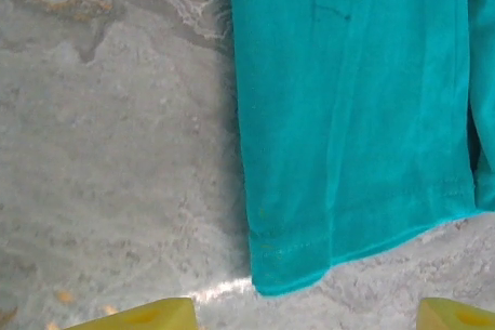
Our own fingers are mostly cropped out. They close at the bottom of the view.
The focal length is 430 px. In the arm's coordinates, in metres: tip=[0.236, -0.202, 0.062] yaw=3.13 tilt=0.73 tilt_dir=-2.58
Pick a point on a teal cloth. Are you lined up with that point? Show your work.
Teal cloth: at (406, 30)
Going straight down, the gripper lands at: (207, 263)
Error right in the image ≈ 0.083 m
Error up in the image ≈ 0.082 m
Image right, in the arm's axes = (cos(yaw), sin(yaw)) = (cos(3.13), sin(3.13)) = (-1.000, 0.012)
Image up, in the arm's axes = (-sin(yaw), cos(yaw)) = (-0.012, -1.000)
Move = error right × image right + error up × image up = 0.083 × (-1.000, 0.012) + 0.082 × (-0.012, -1.000) = (-0.084, -0.081) m
Target = tip + move = (0.236, -0.202) + (-0.084, -0.081) = (0.152, -0.283) m
Distance to move = √((-0.084)² + (-0.081)²) = 0.117 m
Lined up (within 0.02 m)? 0.117 ≥ 0.02, so no
